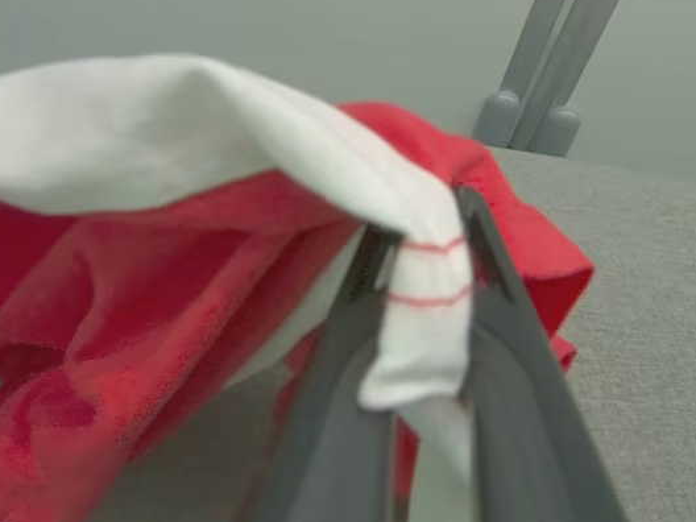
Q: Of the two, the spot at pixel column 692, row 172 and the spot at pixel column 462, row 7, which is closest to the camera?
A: The spot at pixel column 462, row 7
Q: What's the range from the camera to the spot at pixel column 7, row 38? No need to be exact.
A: About 629 mm
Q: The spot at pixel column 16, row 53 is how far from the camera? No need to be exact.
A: About 640 mm
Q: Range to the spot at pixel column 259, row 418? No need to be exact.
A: About 228 mm
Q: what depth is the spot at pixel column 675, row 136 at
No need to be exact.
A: About 688 mm
